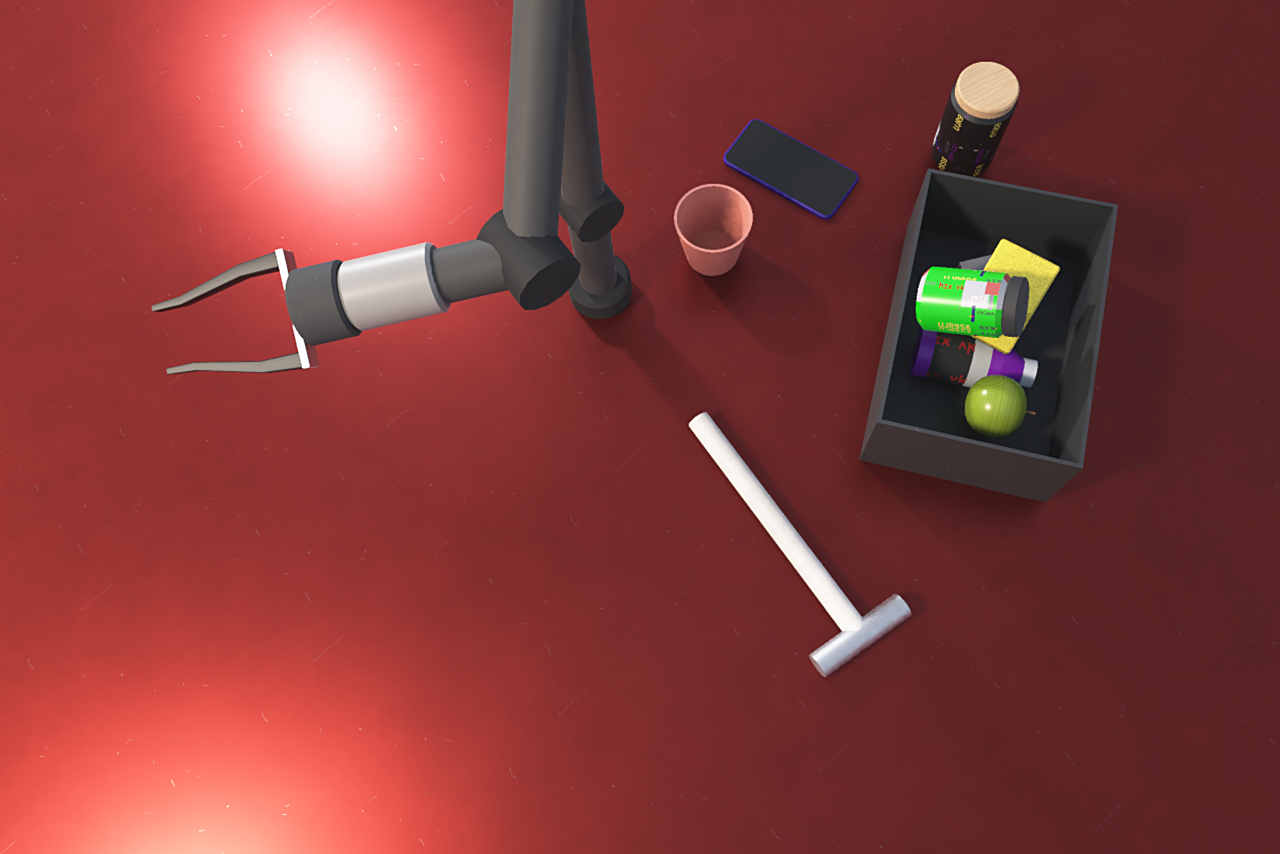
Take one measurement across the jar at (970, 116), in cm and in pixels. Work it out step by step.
Actual size ≈ 7.0 cm
Edge pixels: (945, 108), (1005, 129)
Size in the image = √((1005 − 945)² + (129 − 108)²) = 64 px
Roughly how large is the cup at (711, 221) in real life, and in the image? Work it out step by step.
Actual size ≈ 9.9 cm
Edge pixels: (692, 266), (727, 186)
Size in the image = √((727 − 692)² + (266 − 186)²) = 87 px
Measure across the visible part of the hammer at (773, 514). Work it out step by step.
Actual size ≈ 29.9 cm
Edge pixels: (701, 414), (868, 645)
Size in the image = √((868 − 701)² + (645 − 414)²) = 285 px
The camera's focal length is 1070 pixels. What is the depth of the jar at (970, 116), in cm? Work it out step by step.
Depth = focal length × actual size / size in the image = 1070 × 7.0 / 64 = 117.0 cm
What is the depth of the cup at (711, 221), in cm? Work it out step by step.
Depth = focal length × actual size / size in the image = 1070 × 9.9 / 87 = 121.8 cm
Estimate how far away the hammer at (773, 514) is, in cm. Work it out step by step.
Depth = focal length × actual size / size in the image = 1070 × 29.9 / 285 = 112.3 cm
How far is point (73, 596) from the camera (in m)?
1.167
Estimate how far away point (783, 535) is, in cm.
112.5
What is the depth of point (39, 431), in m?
1.236
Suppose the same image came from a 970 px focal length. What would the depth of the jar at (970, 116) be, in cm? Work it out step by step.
Depth = focal length × actual size / size in the image = 970 × 7.0 / 64 = 106.1 cm
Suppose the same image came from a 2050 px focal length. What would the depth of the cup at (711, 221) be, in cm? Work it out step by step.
Depth = focal length × actual size / size in the image = 2050 × 9.9 / 87 = 233.3 cm
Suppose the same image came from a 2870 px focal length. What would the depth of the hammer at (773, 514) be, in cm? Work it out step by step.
Depth = focal length × actual size / size in the image = 2870 × 29.9 / 285 = 301.1 cm
